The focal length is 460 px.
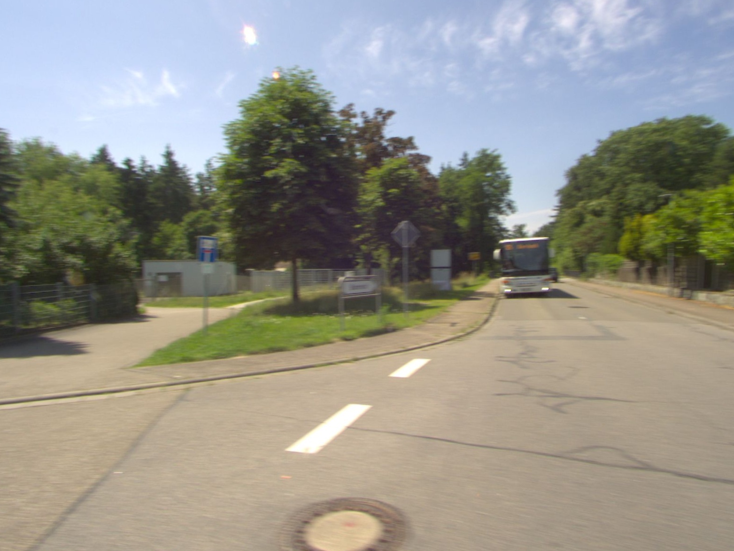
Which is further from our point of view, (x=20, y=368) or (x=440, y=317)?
(x=440, y=317)

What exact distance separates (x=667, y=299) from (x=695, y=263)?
2.03 metres

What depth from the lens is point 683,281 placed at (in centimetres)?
2173

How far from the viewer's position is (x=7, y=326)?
13.2 metres

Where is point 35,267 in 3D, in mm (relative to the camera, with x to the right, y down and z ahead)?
(-12687, -293, 17876)

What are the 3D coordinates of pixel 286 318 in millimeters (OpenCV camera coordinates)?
(-2795, 1420, 15991)

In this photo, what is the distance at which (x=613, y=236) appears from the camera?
41228 millimetres

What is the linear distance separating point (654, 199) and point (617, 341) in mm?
49669

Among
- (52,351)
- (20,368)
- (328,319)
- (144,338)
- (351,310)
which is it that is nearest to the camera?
(20,368)

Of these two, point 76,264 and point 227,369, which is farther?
point 76,264

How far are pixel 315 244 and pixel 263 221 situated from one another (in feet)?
10.0

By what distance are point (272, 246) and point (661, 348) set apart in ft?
45.9

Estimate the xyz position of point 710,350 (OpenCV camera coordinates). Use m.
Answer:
(6.63, 1.38, 8.75)

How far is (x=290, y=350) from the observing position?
30.3ft

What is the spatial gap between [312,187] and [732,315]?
49.2 ft

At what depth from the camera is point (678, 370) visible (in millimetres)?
6816

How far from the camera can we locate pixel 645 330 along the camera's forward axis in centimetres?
1169

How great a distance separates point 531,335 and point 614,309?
9.10m

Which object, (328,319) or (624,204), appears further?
(624,204)

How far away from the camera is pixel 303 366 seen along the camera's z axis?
7.54 metres

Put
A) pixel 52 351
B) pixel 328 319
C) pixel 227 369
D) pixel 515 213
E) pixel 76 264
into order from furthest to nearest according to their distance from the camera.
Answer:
1. pixel 515 213
2. pixel 76 264
3. pixel 328 319
4. pixel 52 351
5. pixel 227 369

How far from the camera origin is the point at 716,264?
778 inches

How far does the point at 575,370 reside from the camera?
6853mm
